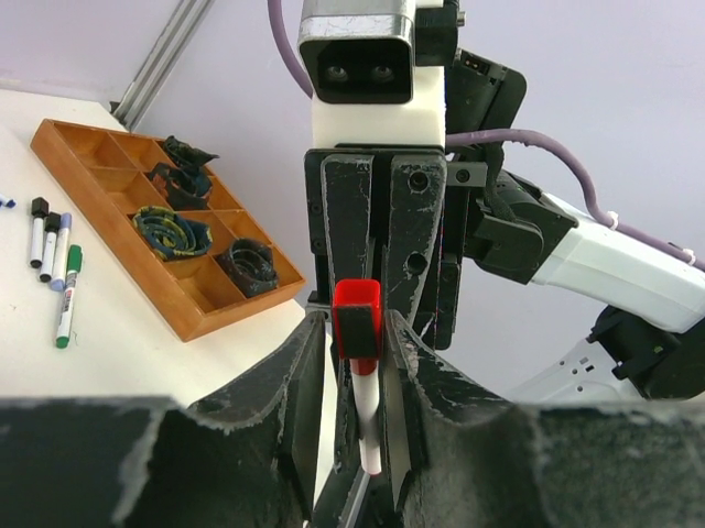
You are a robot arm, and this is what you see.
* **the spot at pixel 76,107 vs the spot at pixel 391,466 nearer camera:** the spot at pixel 391,466
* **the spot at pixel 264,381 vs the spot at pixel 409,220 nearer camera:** the spot at pixel 264,381
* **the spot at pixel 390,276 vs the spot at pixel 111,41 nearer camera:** the spot at pixel 390,276
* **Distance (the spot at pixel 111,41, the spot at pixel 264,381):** 0.82m
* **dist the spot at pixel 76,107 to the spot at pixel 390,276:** 0.77m
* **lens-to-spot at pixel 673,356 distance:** 0.37m
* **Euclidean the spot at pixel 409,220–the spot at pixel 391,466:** 0.09m
